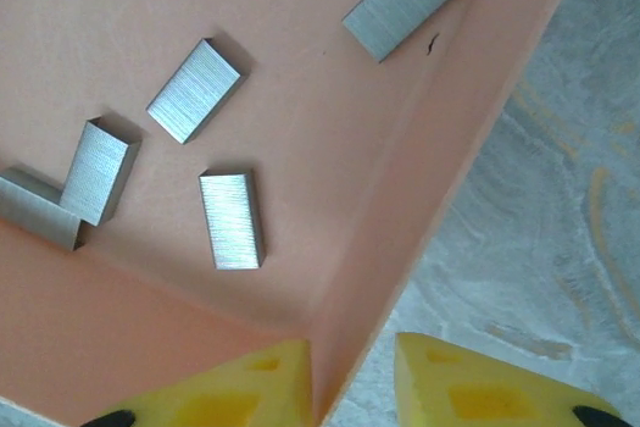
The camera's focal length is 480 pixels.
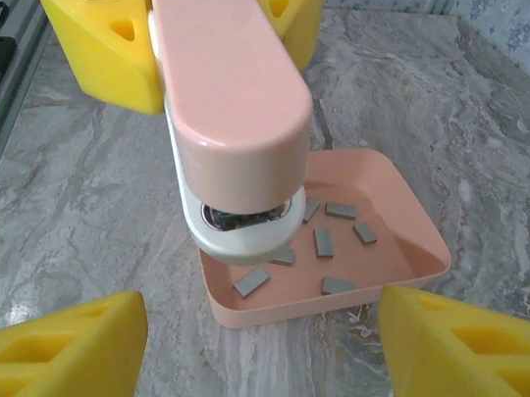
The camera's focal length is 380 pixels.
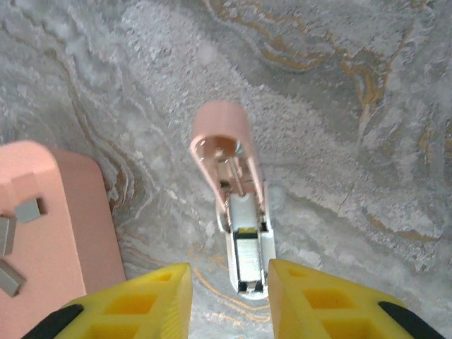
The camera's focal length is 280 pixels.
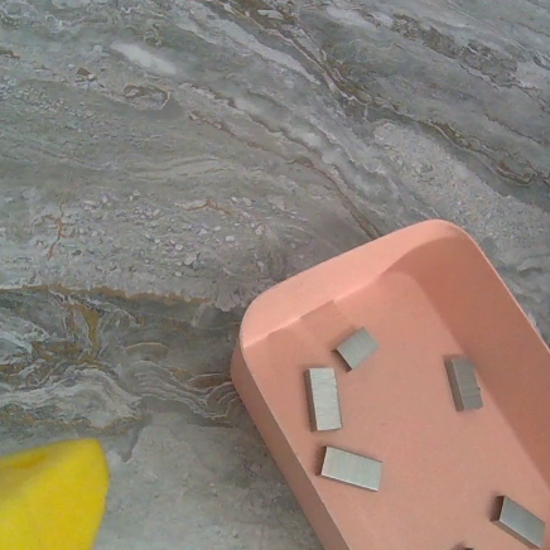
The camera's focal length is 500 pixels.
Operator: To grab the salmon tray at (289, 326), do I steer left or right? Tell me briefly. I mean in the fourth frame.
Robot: Left, I think.
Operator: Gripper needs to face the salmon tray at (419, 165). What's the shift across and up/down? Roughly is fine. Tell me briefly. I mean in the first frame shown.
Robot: I'd say 1 cm to the right and 3 cm up.
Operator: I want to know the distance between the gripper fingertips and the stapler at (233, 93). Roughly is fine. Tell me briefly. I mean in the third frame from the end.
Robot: The stapler at (233, 93) is 6 cm away.
